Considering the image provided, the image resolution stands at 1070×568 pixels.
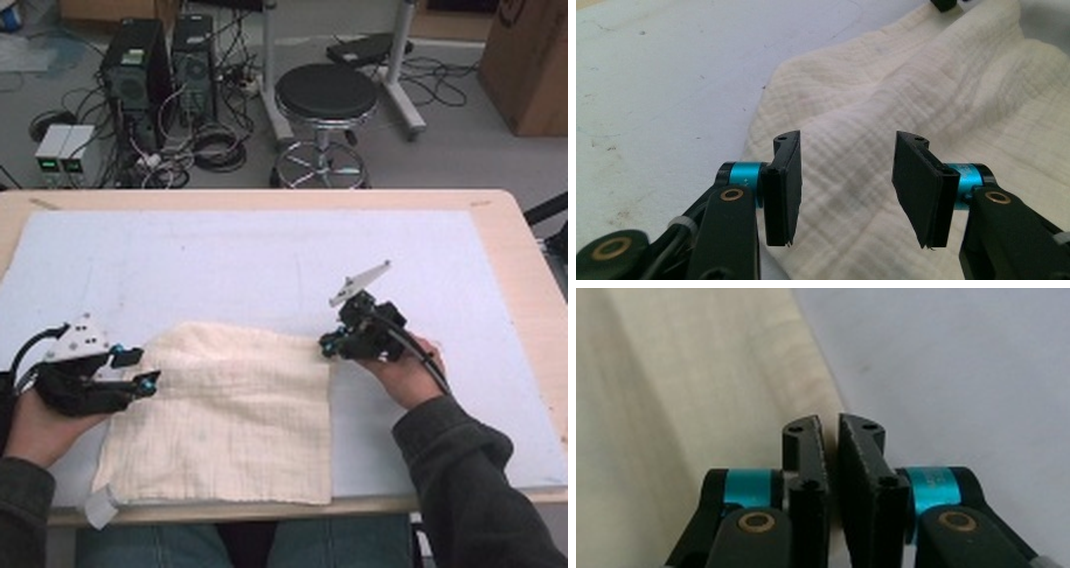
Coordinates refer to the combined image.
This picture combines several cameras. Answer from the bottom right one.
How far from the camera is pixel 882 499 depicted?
2.96 inches

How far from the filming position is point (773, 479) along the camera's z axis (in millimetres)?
85

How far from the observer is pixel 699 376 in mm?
114

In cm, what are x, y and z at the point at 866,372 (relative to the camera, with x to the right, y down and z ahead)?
(1.3, -1.6, 13.0)

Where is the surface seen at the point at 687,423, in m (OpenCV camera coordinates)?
(-0.034, -0.001, 0.107)

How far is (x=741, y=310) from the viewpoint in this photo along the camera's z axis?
0.123m

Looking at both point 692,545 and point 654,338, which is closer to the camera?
point 692,545

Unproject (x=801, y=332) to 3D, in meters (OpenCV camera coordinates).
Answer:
(-0.007, -0.028, 0.126)

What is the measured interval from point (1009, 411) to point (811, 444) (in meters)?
0.069

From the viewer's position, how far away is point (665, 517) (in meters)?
0.098

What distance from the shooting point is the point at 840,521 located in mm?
96

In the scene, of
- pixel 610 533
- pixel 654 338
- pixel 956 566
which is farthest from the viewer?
pixel 654 338

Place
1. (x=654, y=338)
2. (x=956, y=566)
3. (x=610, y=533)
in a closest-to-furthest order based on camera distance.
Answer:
(x=956, y=566)
(x=610, y=533)
(x=654, y=338)

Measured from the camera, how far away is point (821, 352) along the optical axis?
0.129 m

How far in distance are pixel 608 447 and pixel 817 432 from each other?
55mm

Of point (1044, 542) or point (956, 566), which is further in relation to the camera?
point (1044, 542)

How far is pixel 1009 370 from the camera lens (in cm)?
13.2

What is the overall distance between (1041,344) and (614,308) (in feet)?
0.422

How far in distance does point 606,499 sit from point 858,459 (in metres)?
0.062

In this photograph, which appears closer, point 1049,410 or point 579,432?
point 579,432

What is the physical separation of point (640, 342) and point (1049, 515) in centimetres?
12.1

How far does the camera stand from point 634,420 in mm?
108

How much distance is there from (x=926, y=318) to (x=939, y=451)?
43 mm
